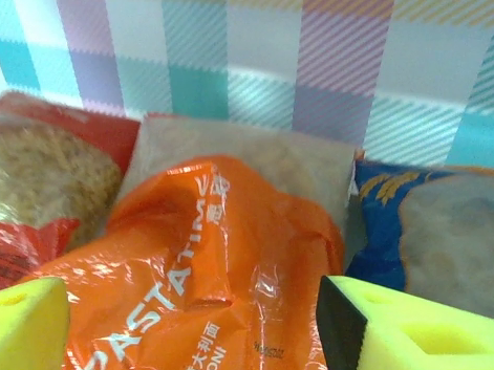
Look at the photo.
The along-axis distance from the fingertips to the orange bag seen at (193,297) works out to 8.3cm.
